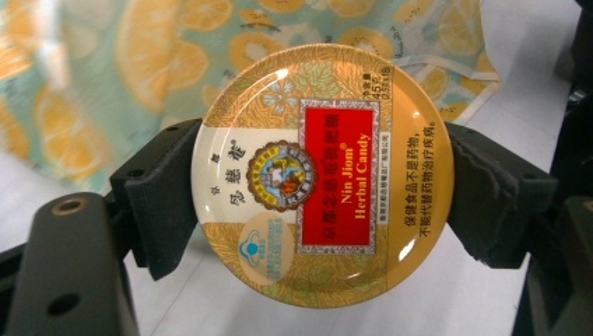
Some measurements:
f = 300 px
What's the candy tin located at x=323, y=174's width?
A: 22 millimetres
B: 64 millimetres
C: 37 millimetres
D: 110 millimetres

B

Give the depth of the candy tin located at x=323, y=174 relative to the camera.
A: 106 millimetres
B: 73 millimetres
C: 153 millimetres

B

